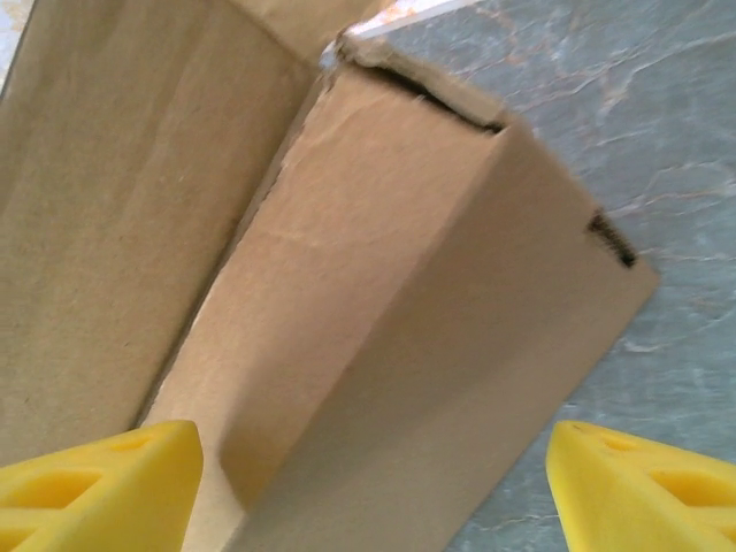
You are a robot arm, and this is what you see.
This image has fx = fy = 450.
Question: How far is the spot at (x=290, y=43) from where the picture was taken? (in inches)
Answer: Around 3.7 in

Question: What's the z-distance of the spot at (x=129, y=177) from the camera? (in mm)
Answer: Around 92 mm

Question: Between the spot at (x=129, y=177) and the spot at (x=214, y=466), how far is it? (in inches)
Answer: Around 2.6 in

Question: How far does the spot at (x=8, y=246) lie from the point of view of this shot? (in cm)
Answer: Around 8.5 cm

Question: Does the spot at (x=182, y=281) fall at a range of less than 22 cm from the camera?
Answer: Yep

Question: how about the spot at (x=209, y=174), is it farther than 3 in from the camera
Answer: Yep

